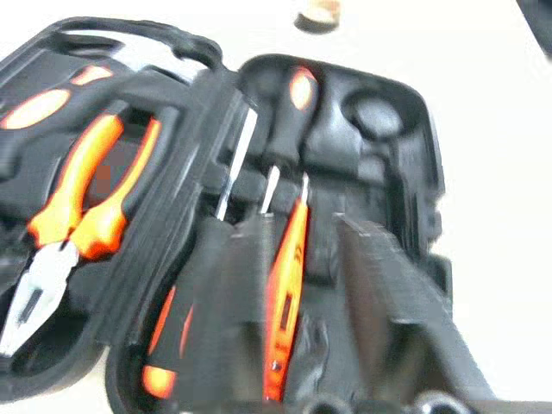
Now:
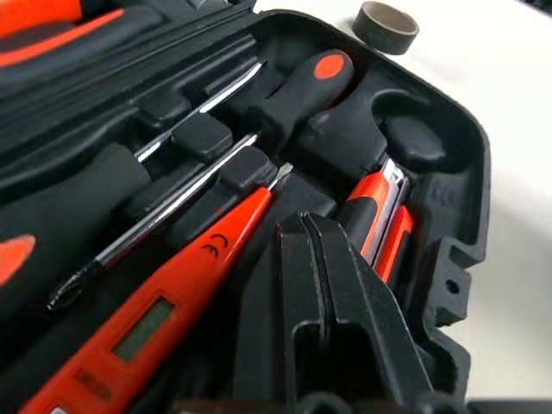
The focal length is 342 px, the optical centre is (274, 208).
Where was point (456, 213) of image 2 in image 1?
[421, 169]
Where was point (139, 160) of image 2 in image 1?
[221, 219]
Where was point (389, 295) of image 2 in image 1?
on the gripper
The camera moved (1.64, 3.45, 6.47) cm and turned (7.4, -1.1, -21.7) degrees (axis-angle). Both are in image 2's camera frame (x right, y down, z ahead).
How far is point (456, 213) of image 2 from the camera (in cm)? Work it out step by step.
In image 1: (421, 169)
Lens distortion: small
Without the rotation = (421, 169) rotated by (-7.4, 1.1, 21.7) degrees = (425, 271)
Disparity in y = 271 - 213 = 58 px
Pixels from centre = 271 - 208 = 63 px
Depth = (focal length * move down - pixels from centre * move ahead) / disparity = (342 * 3.45 - 63 * 6.47) / 58 = (1179.9 - 407.61) / 58 = 772.29 / 58 = 13.3 cm
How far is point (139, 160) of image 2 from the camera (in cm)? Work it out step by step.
In image 1: (221, 219)
Lens distortion: small
Without the rotation = (221, 219) rotated by (-7.4, 1.1, 21.7) degrees = (219, 243)
Disparity in y = 243 - 160 = 83 px
Pixels from centre = 243 - 208 = 35 px
Depth = (focal length * move down - pixels from centre * move ahead) / disparity = (342 * 3.45 - 35 * 6.47) / 83 = (1179.9 - 226.45) / 83 = 953.45 / 83 = 11.5 cm
